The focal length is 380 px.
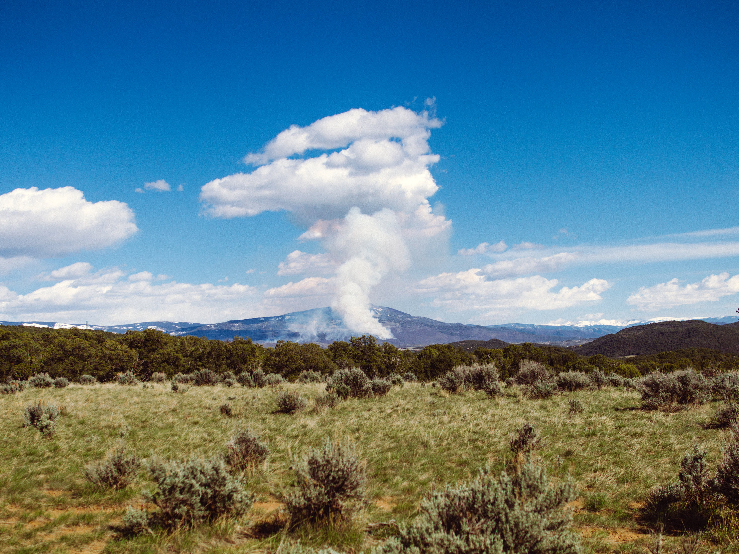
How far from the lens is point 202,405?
1559cm

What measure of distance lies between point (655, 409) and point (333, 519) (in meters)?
12.5

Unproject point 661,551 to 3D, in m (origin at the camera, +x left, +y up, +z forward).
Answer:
(-3.49, -3.31, 4.60)

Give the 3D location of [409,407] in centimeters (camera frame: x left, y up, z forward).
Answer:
(-154, -511, 1472)

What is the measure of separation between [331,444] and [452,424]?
6558 mm

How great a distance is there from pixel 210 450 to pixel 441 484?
19.0ft

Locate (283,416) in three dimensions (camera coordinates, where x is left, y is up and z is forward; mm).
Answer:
(3068, -5024, 13465)

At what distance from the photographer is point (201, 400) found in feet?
55.5

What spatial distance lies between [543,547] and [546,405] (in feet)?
39.5

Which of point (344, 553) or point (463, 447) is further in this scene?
point (463, 447)

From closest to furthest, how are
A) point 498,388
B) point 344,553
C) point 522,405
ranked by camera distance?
point 344,553
point 522,405
point 498,388

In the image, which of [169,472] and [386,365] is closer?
[169,472]

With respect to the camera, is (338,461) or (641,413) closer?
(338,461)

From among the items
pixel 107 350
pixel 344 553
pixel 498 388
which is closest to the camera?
pixel 344 553

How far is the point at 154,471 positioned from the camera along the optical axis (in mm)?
5318

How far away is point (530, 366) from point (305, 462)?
18055 millimetres

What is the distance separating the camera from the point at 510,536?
3453 mm

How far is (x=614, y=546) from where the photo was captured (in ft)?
16.2

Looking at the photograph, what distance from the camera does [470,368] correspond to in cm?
2103

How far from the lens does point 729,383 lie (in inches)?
519

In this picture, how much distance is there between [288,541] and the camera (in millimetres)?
4717

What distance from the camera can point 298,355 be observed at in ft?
140

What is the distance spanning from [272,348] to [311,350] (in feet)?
17.7
